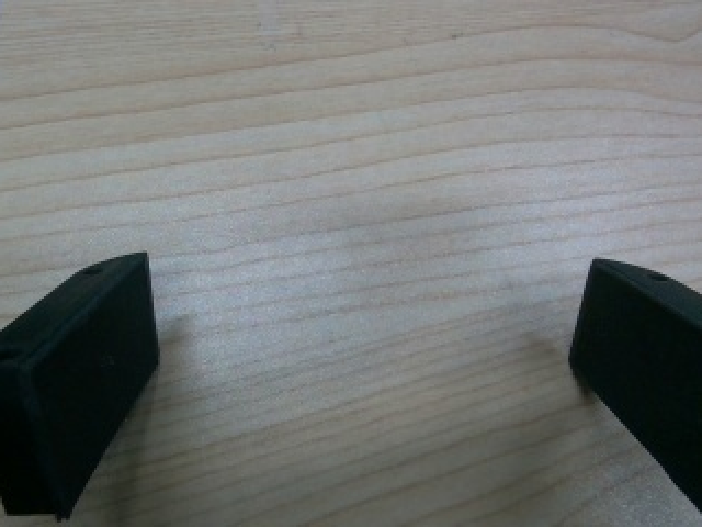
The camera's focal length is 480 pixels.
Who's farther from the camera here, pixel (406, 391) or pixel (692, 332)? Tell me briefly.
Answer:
From the camera's viewpoint, the farther of pixel (406, 391) and pixel (692, 332) is pixel (406, 391).
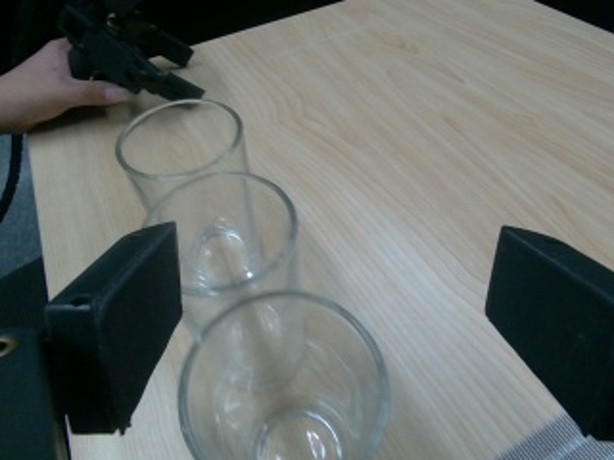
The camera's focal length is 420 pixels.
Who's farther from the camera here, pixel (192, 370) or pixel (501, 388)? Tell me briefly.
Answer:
From the camera's viewpoint, the farther of pixel (192, 370) and pixel (501, 388) is pixel (501, 388).
